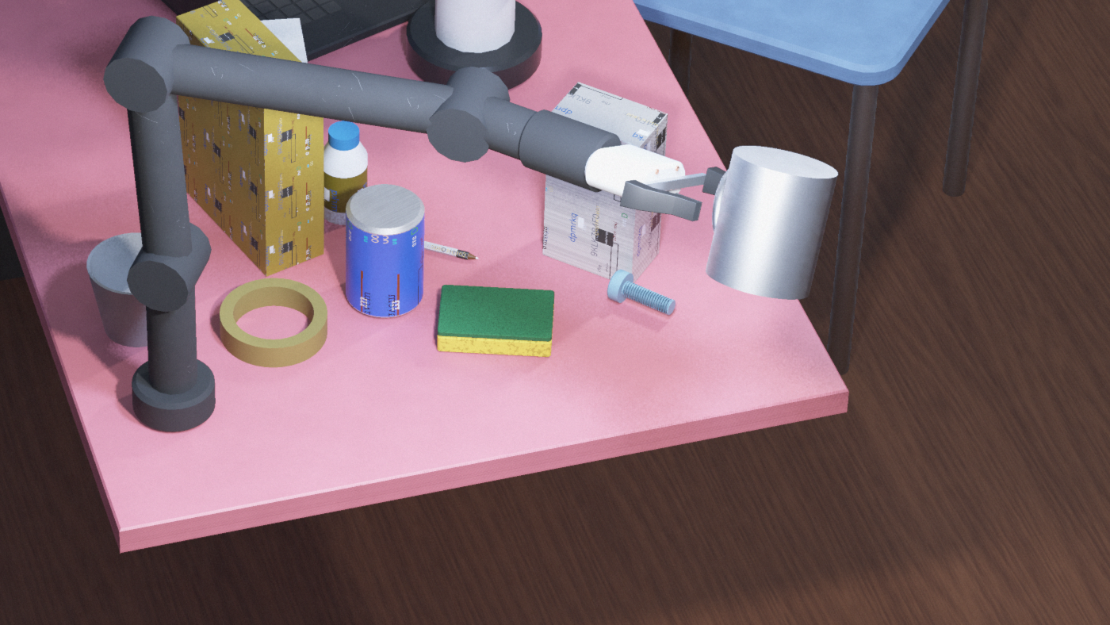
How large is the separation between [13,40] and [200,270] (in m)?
0.627

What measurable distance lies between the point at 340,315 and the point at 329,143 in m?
0.176

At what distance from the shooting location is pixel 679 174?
360.5cm

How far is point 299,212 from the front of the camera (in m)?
4.004

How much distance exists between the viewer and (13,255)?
198.99 inches

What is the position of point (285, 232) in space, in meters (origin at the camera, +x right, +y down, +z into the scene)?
(-0.257, -0.076, 4.009)

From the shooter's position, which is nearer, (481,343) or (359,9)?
(481,343)

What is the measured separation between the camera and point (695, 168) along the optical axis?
417.8cm

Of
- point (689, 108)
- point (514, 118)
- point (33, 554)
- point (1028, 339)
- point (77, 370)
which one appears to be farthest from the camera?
point (1028, 339)

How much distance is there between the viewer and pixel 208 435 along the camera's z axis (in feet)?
12.656

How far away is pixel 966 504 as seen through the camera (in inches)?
190.16

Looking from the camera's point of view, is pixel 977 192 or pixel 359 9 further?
pixel 977 192

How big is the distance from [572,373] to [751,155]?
485 millimetres

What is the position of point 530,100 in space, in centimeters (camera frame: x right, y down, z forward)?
(-2.4, -21.4, 425.3)

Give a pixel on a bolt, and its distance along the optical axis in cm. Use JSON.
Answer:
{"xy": [637, 293], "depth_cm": 399.9}

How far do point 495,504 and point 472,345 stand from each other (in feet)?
2.880

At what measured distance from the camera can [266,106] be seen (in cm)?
364.3

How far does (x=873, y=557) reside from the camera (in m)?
4.759
